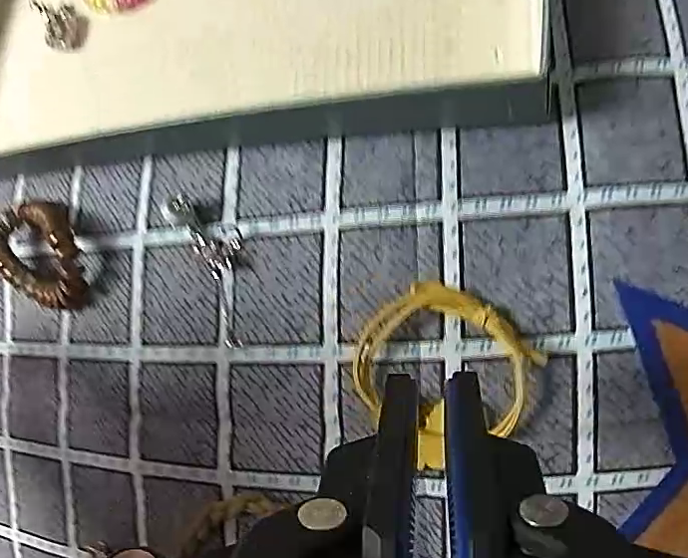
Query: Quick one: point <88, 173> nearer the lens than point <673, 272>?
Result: no
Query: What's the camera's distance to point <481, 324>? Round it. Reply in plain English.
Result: Seen from the camera, point <481, 324> lies at a depth of 0.16 meters.
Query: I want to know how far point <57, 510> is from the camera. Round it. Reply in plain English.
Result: The z-distance from the camera to point <57, 510> is 0.21 meters.
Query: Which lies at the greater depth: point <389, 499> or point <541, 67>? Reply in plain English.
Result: Of point <389, 499> and point <541, 67>, the one sitting further away is point <541, 67>.
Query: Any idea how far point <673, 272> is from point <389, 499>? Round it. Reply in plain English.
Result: Point <673, 272> and point <389, 499> are 0.11 meters apart.
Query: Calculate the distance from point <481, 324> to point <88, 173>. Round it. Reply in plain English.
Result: As the crow flies, point <481, 324> to point <88, 173> is 0.16 meters.
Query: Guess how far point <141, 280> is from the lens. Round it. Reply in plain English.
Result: Measured from the camera, point <141, 280> is 0.21 meters away.
